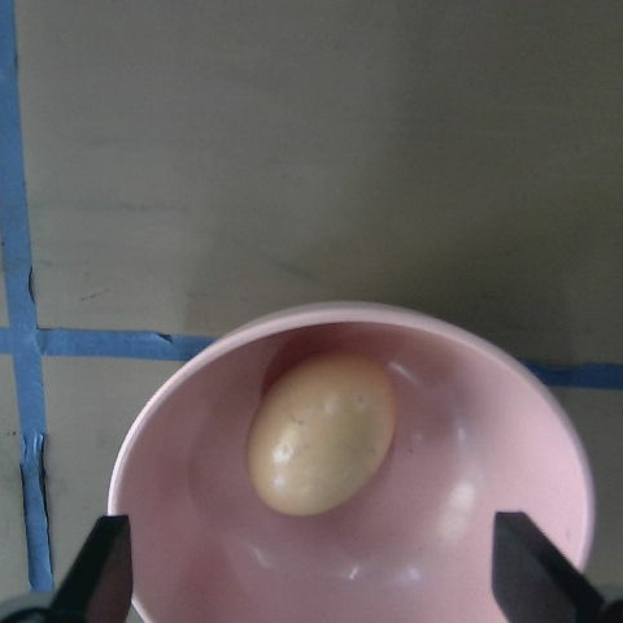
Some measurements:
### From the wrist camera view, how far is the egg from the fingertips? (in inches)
1.2 inches, roughly.

